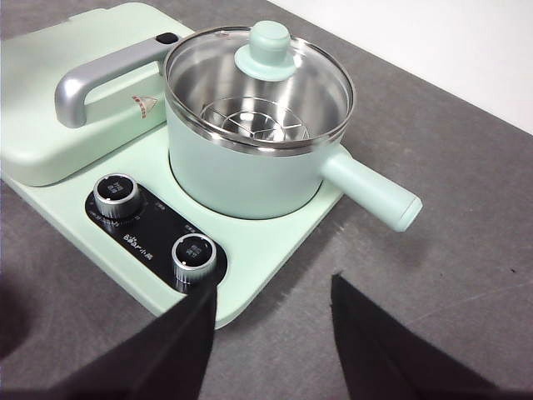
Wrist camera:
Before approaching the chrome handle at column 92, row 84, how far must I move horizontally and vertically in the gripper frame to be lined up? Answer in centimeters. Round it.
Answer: Move the gripper 15 cm left and 5 cm up.
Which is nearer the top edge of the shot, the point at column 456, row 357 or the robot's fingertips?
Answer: The robot's fingertips are nearer the top of the shot than the point at column 456, row 357.
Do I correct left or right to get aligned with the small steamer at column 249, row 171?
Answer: My answer: left.
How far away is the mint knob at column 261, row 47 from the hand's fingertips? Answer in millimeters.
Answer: The mint knob at column 261, row 47 is 214 mm away.
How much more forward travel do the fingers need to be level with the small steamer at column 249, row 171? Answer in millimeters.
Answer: That'd be 167 mm.
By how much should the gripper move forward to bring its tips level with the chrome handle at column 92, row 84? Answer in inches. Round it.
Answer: Something like 8 in.
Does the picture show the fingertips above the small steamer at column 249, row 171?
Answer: No.
